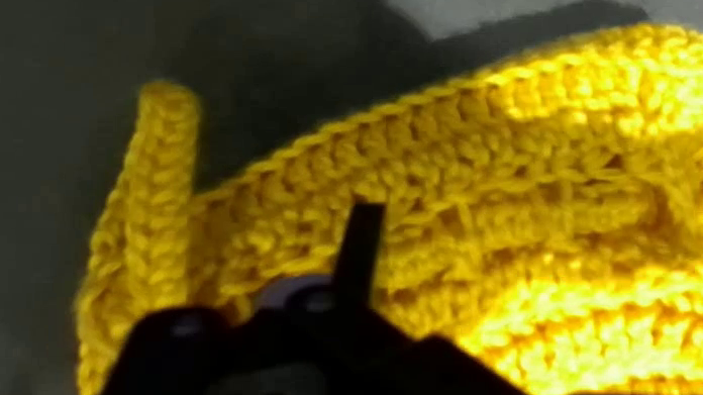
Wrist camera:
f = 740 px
Question: How far does the camera sit from the surface at <641, 230> (centimetres)?
Answer: 19

Question: distance camera the surface at <676, 244>
Give it in centimetres.
Answer: 18

Question: What's the length of the vector from the surface at <444, 44> to the surface at <521, 138> (centimetres)?
Answer: 4

